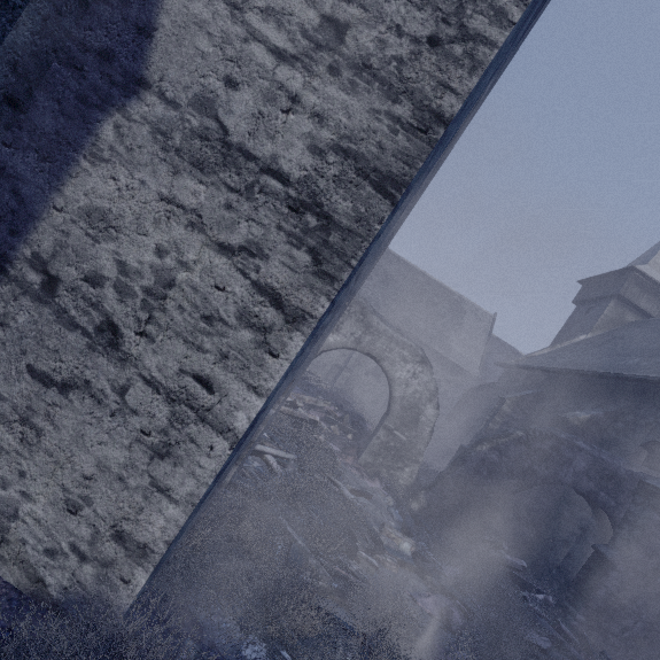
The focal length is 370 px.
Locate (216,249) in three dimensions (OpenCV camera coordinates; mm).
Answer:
(-760, -533, 2456)

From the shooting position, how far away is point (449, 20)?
2.52 metres

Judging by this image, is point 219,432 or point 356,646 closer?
point 219,432

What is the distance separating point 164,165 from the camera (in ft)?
8.17

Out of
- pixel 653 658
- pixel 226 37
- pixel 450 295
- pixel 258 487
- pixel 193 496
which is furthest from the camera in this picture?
pixel 450 295

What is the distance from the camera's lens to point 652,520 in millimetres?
7863

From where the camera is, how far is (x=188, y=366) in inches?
95.1

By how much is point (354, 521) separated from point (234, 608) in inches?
128

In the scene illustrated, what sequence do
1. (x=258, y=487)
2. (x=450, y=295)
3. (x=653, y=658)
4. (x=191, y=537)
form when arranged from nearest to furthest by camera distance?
(x=191, y=537) → (x=258, y=487) → (x=653, y=658) → (x=450, y=295)

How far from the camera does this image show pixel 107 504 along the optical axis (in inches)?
93.4

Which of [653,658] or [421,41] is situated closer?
[421,41]

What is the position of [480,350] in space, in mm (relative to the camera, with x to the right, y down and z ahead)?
(12514, 1767, 30795)

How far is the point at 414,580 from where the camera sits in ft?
19.6

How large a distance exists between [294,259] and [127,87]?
1.64m

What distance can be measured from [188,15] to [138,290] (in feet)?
6.25

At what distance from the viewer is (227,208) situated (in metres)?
2.47

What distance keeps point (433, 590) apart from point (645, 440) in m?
8.71

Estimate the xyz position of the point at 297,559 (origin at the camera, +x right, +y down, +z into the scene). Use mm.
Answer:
(-345, 2459, 3848)

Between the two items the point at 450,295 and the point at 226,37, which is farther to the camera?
the point at 450,295

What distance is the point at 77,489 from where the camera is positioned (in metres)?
2.38

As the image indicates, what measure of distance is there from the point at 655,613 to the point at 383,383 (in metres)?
21.8

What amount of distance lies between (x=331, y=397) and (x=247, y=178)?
17.3m

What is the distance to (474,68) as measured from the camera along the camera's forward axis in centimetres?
250
